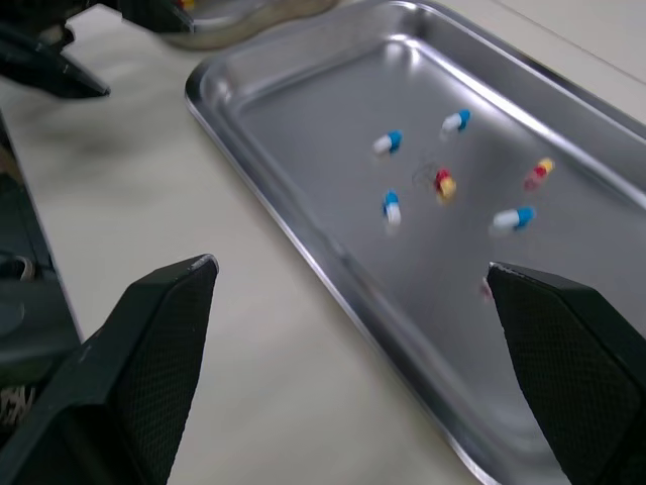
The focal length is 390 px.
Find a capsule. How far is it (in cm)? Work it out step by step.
Pixel: (389, 143)
Endpoints: (374, 152), (402, 137)
Size in the image = √((402 − 374)² + (152 − 137)²) = 32 px
Physical size ≈ 2.0 cm
Distance from the camera = focal length × physical size / size in the image = 390 × 2.0 / 32 = 24.4 cm
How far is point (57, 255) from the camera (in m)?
0.208
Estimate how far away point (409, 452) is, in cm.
15.7
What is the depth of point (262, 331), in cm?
18.5
